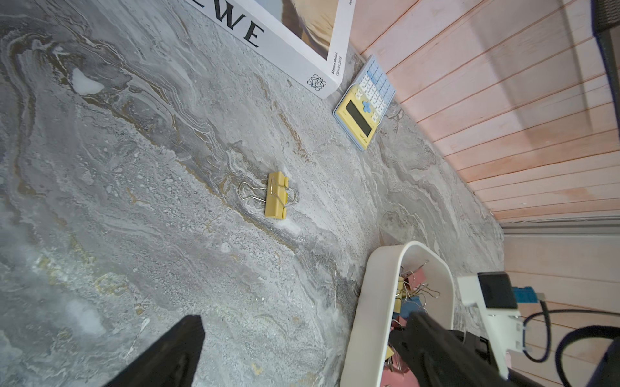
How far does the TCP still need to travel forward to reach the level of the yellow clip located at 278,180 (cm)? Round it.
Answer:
roughly 17 cm
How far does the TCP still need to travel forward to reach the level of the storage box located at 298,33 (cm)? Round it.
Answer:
roughly 26 cm
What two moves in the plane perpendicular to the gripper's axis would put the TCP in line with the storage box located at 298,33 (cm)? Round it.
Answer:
1 cm to the left; 14 cm up
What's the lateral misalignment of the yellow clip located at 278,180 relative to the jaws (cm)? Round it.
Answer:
3 cm to the left
